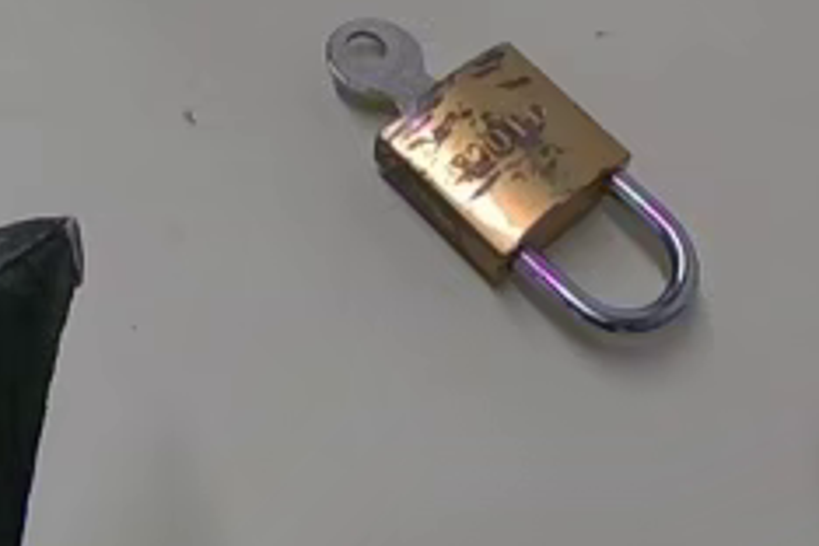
Q1. Tell me the distance from the camera to the padlock.
A1. roughly 0.174 metres

Q2. What would you say the width of the key is?
A2. roughly 0.012 metres

